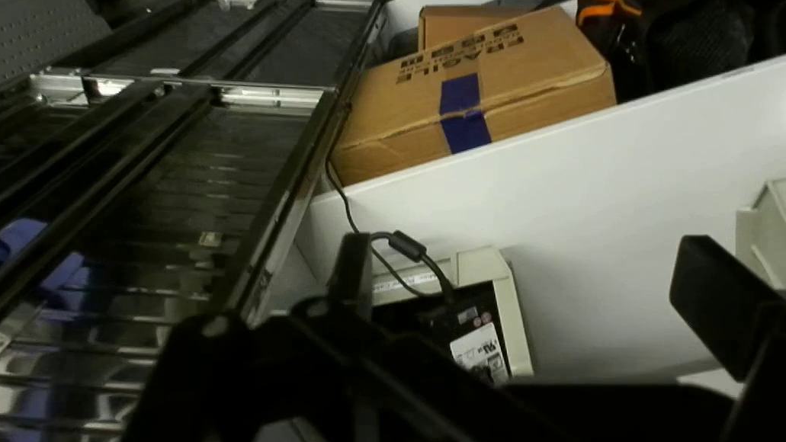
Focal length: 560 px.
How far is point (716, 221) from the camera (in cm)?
59.3
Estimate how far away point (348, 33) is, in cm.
104.9
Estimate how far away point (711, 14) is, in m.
0.62
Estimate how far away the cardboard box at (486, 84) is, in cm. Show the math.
Physical span ≈ 32.4 cm
Edge pixels: (344, 129), (596, 51)
Span in pixels = √((596 − 344)² + (129 − 51)²) = 264 px
Depth = focal length × physical span / span in pixels = 560 × 32.4 / 264 = 68.7 cm
